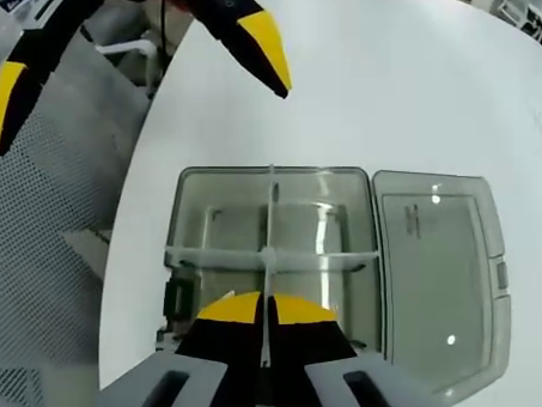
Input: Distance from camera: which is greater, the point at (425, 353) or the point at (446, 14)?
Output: The point at (446, 14).
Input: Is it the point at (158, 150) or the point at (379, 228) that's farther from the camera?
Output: The point at (158, 150).
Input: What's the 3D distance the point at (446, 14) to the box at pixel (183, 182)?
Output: 0.625 metres.
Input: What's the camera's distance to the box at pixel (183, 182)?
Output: 0.148 metres.
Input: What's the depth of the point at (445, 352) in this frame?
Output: 0.115 metres.
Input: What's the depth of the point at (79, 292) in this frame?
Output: 0.166 metres.
